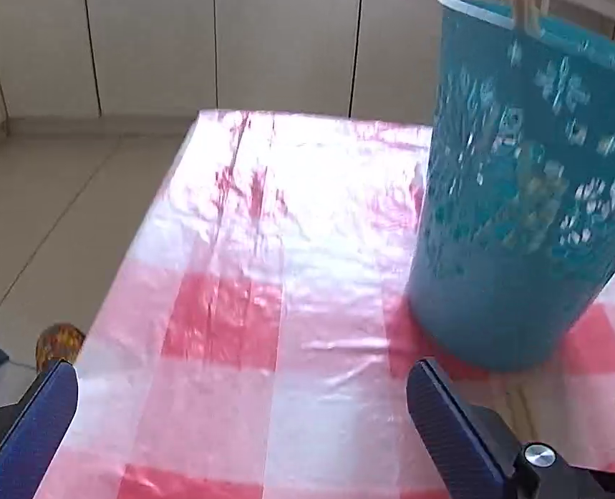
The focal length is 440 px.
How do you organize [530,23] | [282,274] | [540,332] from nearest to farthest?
1. [530,23]
2. [540,332]
3. [282,274]

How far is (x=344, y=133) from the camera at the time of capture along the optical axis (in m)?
0.39

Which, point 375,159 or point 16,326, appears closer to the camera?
point 375,159

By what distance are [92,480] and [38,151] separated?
4.346 feet

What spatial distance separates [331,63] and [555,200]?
3.457ft

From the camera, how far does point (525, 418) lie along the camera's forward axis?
188 millimetres

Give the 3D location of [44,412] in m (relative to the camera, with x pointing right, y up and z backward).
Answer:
(-0.061, -0.040, -0.085)

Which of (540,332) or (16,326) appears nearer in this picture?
(540,332)

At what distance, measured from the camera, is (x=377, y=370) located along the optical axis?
20.5cm

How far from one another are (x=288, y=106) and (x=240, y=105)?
13.4 centimetres

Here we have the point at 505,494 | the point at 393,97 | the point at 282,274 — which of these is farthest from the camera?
the point at 393,97

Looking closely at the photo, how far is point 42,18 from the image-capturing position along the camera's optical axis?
38.19 inches

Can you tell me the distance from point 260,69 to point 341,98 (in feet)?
0.76

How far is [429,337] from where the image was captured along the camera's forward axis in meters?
0.22

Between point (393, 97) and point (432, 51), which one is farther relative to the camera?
point (393, 97)

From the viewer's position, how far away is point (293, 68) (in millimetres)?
1098

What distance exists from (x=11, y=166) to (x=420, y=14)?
4.043 ft

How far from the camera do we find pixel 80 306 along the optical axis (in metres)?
0.75

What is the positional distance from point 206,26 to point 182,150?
871 millimetres

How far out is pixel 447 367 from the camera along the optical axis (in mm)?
210

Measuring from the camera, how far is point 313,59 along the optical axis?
108.0 centimetres

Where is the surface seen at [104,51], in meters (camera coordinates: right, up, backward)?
(-0.553, 0.562, -1.055)

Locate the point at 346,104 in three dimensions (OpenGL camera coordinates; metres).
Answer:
(0.115, 0.396, -1.162)
